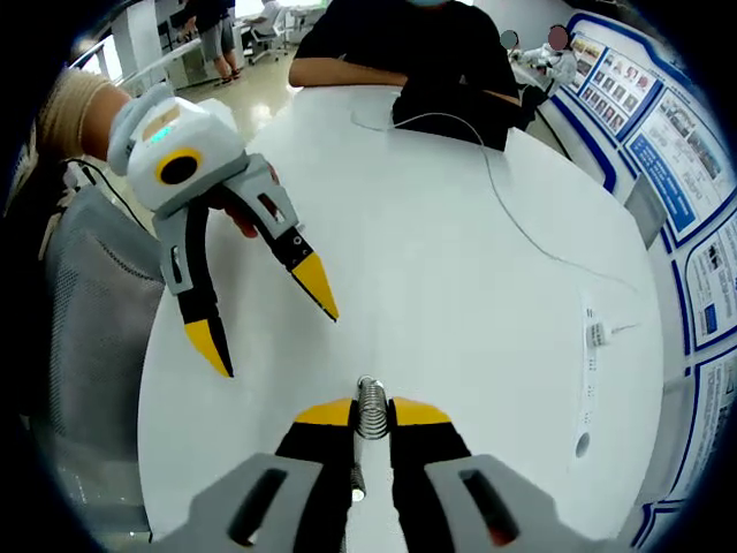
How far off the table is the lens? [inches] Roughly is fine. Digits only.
9
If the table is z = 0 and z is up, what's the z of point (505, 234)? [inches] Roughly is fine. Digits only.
0
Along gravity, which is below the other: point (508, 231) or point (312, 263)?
point (508, 231)
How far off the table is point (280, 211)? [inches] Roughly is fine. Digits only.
4
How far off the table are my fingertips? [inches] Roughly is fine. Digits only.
3
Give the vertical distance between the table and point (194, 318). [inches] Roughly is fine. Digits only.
3
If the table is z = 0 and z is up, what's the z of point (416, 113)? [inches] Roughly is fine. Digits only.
1
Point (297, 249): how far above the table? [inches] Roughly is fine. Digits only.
3
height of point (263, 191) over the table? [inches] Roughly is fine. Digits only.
4
